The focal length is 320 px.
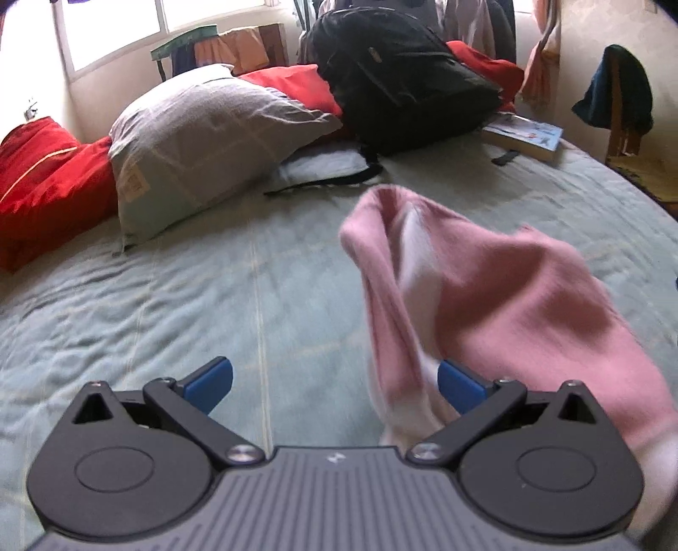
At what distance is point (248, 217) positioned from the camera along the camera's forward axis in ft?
1.548

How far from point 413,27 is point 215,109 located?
470 millimetres

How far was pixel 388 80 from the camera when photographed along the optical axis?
0.462 metres

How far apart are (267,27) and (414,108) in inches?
56.06

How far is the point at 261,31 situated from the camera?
1238mm

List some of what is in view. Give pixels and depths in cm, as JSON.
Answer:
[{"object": "grey pillow", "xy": [204, 132], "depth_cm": 48.6}, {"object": "black backpack", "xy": [403, 85], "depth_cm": 45.8}, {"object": "pale green bedspread", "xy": [170, 305], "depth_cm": 35.0}, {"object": "pink garment", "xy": [509, 297], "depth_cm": 17.8}]

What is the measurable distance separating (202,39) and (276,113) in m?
1.270

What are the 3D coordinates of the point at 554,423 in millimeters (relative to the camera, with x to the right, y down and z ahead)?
(55, 35, 60)

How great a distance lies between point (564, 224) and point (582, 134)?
5.295ft

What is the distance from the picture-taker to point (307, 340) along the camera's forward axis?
0.963 feet

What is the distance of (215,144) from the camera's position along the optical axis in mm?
486

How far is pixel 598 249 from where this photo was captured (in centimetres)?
33.1

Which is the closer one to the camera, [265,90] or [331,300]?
[331,300]

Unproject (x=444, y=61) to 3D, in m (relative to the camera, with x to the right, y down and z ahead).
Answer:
(0.220, -0.453, 0.494)

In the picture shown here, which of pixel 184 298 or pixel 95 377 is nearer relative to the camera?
pixel 95 377

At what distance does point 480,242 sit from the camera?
0.611ft

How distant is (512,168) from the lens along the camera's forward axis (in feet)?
1.680
